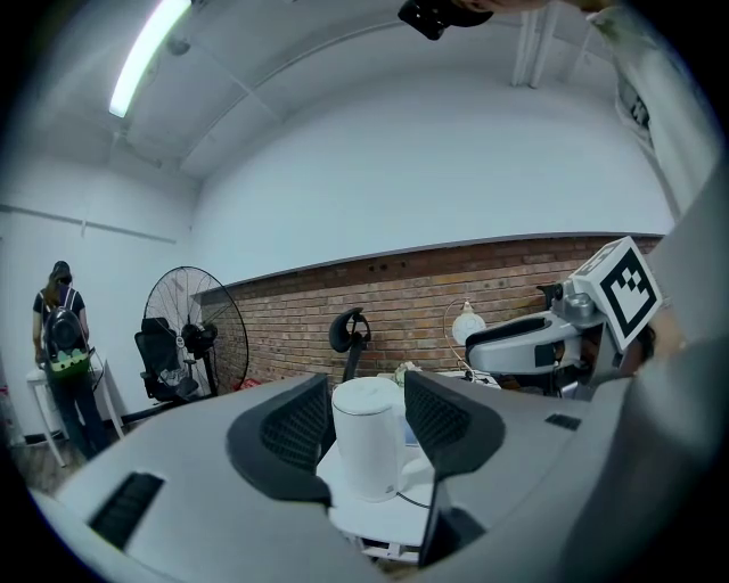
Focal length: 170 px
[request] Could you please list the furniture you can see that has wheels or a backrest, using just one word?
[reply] Chair
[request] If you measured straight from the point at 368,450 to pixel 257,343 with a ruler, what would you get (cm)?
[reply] Straight line: 143.6 cm.
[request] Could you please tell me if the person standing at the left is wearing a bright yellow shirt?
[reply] No, the shirt is dark.
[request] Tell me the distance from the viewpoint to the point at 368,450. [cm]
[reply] Roughly 23.6 cm.
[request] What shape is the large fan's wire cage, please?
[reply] Round, like a circle.
